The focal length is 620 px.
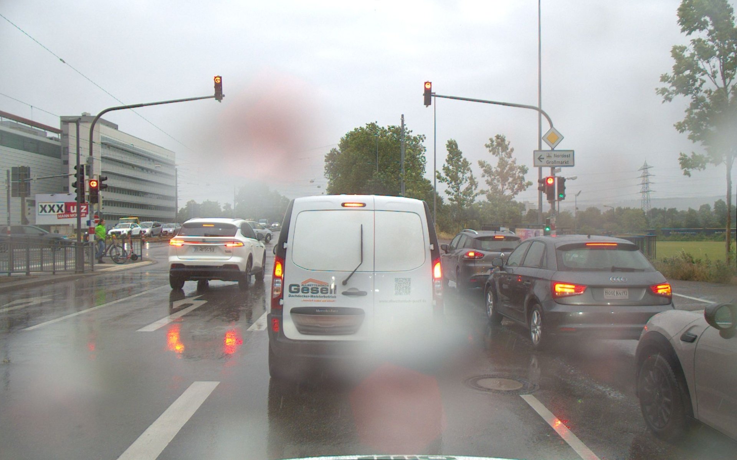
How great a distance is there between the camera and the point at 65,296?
17970 mm

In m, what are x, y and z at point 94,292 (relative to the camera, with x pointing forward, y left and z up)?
(22.69, 10.25, -2.30)

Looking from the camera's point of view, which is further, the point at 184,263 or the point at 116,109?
the point at 116,109

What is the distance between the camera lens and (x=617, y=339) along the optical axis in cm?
722

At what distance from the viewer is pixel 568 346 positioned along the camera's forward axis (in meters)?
7.34

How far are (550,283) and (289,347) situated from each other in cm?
350

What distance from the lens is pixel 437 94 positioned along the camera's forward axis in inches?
913

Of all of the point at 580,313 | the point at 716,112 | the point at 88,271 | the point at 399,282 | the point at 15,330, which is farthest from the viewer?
the point at 88,271

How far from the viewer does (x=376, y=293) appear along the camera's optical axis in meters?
5.75

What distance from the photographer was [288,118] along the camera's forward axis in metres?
5.65

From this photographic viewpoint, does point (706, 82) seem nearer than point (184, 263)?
No

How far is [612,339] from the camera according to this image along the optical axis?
719 cm

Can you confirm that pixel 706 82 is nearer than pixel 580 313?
No

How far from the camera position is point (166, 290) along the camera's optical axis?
14.1 metres

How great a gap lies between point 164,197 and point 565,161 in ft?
49.5

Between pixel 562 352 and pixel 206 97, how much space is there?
18581mm

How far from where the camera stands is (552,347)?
7409 millimetres

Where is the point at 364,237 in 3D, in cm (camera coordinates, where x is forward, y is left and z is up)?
(578, 10, -10)

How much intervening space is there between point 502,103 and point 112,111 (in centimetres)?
1444

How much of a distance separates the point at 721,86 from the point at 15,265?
1915cm

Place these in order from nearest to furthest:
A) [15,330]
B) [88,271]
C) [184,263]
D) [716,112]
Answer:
[184,263]
[15,330]
[716,112]
[88,271]

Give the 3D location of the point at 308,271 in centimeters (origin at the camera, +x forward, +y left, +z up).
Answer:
(573, 61, -40)

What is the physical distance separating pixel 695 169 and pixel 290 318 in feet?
51.7
